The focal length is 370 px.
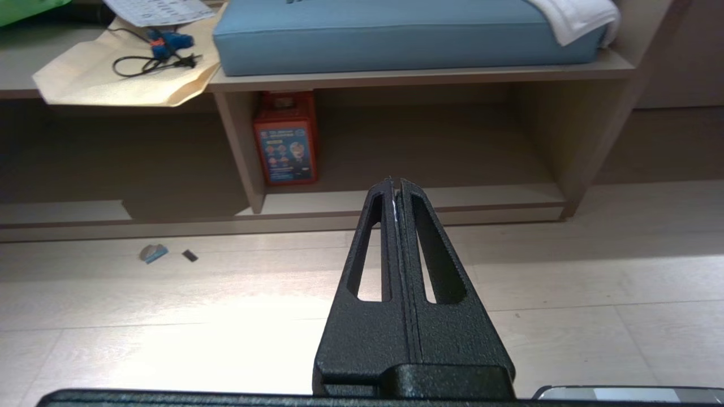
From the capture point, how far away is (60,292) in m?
0.847

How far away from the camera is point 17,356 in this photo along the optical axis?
2.442 feet

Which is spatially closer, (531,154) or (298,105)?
(298,105)

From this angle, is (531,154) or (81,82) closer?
(81,82)

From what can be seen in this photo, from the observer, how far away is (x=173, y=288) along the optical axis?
854 mm

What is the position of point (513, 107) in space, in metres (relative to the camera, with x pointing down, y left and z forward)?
(-0.326, -0.487, 1.210)

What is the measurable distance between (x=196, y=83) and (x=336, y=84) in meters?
0.248

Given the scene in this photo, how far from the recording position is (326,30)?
641 mm

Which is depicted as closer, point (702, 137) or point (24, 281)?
point (24, 281)

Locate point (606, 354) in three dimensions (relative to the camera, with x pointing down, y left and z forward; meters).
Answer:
(0.300, -0.486, 0.738)

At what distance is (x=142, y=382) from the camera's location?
0.695 m

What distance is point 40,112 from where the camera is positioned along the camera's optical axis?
1190 mm

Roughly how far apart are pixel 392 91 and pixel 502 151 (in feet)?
1.338

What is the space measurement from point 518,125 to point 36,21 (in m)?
1.324

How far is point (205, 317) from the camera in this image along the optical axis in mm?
803

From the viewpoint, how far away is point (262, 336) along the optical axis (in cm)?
77.3

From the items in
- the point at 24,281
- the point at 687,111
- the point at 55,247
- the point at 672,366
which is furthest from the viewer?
the point at 687,111

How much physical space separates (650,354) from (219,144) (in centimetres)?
118.6

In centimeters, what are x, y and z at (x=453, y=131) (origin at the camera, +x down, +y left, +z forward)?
(-23.1, -27.5, 114.3)

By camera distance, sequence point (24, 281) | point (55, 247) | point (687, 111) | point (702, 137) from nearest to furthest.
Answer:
point (24, 281) < point (55, 247) < point (702, 137) < point (687, 111)

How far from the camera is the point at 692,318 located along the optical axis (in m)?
0.791

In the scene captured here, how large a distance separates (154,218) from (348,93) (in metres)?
0.689

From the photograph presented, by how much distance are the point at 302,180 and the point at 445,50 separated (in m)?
0.487
